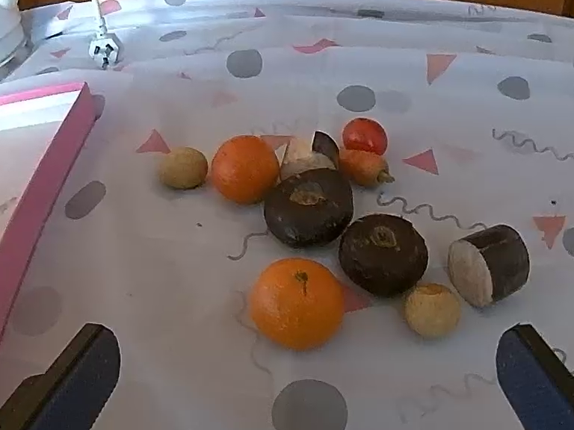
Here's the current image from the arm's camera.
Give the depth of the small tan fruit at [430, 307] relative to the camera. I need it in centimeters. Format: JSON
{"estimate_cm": 19.2}
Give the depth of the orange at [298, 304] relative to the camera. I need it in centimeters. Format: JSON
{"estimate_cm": 18.4}
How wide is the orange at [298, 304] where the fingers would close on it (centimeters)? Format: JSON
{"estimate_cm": 4.1}
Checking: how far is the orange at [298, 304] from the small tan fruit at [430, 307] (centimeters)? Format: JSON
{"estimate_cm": 5.8}
